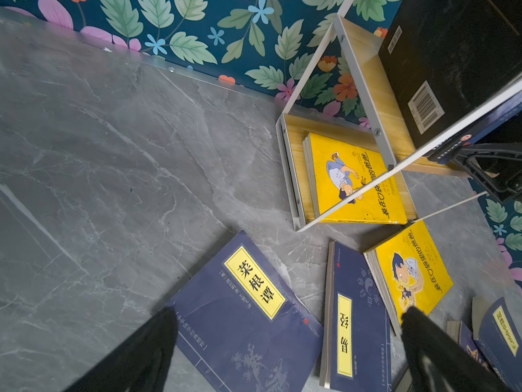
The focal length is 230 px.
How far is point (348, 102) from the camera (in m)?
0.56
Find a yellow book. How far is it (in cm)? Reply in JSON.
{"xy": [342, 165], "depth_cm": 41.4}
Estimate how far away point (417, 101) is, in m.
0.23
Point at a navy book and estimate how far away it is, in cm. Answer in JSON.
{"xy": [250, 334], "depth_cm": 27.7}
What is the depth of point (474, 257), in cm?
60.4
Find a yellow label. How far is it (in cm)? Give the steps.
Location: (246, 270)
Opposite edges: (233, 255), (278, 310)
Size in the image = √((278 - 233)² + (310 - 255)²) = 71 px
Physical size ≈ 9.0 cm
Depth = focal length × physical size / size in the image = 230 × 9.0 / 71 = 29.2 cm
